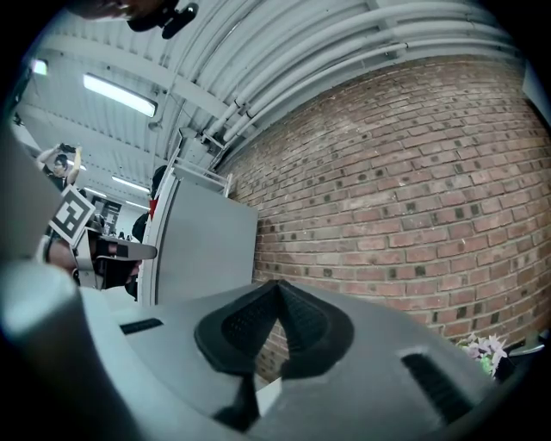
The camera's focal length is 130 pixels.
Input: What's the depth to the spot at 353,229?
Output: 49.7 centimeters
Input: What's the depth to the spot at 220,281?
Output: 56.8 centimeters
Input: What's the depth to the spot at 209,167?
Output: 192.0 centimeters
